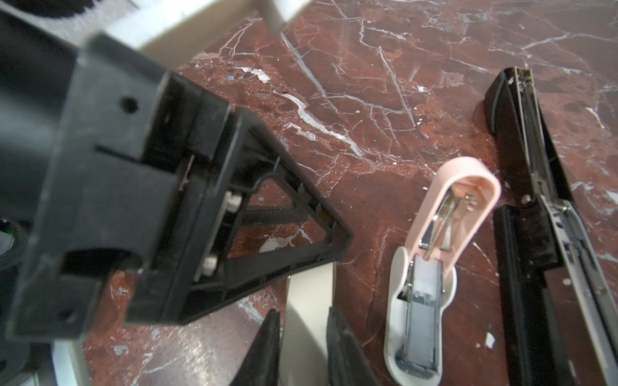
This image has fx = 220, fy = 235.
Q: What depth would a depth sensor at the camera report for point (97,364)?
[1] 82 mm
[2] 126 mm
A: 2
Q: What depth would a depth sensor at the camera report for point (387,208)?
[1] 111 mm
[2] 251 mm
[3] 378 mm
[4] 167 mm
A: 4
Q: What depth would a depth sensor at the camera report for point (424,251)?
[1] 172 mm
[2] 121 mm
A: 2
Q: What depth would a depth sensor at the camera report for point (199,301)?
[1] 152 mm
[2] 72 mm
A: 2
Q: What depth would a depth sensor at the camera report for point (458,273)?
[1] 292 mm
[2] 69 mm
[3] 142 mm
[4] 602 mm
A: 3
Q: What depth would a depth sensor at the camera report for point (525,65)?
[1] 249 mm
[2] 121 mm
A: 1
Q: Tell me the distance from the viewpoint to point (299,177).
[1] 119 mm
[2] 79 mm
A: 2
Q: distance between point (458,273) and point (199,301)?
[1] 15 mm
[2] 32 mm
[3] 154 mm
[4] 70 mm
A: 3
